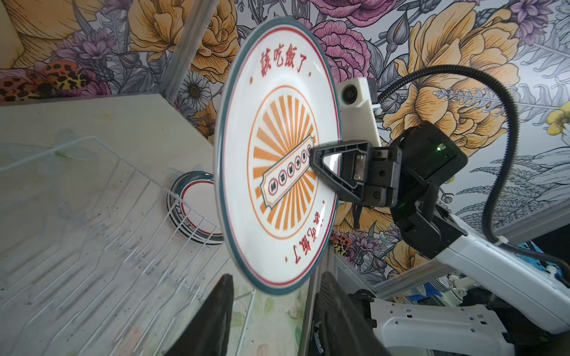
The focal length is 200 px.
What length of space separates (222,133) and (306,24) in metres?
0.567

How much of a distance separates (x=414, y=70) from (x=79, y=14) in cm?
71.8

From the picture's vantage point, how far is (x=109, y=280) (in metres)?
0.301

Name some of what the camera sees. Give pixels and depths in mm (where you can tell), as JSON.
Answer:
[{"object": "orange sunburst plate", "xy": [278, 172], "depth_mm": 140}, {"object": "white wire dish rack", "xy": [92, 144]}]

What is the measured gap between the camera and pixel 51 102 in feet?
1.342

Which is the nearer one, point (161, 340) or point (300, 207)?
point (300, 207)

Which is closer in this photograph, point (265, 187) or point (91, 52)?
point (265, 187)

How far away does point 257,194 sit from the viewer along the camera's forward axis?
0.386ft

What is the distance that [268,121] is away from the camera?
12.8 centimetres

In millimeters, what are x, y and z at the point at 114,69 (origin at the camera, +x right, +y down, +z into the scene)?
(-413, -241, 506)

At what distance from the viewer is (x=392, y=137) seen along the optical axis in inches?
22.14

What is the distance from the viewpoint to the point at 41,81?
398 mm

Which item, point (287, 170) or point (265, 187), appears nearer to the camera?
point (265, 187)

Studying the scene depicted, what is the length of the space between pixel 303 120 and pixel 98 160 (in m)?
0.443

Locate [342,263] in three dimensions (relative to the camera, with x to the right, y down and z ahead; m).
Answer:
(0.236, 0.315, 0.726)

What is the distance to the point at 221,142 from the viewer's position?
0.083 metres

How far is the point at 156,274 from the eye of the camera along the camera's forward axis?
1.127 feet

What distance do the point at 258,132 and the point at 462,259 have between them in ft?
1.136
